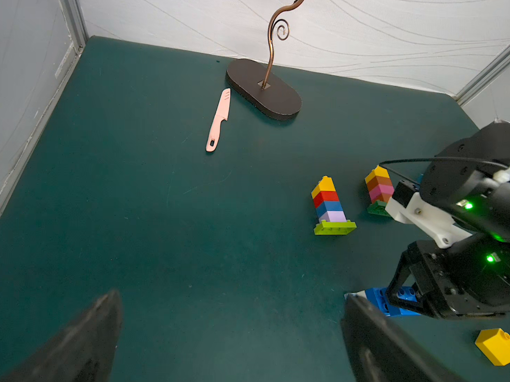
(1) The gripper needs to line up with the blue square lego brick at (330, 205); what side-to-side move does that take?
[A] 172 mm left
[B] 172 mm right
Solution: B
(2) The blue square lego brick at (330, 205) — depth?
[A] 604 mm
[B] 410 mm
[C] 278 mm
Solution: B
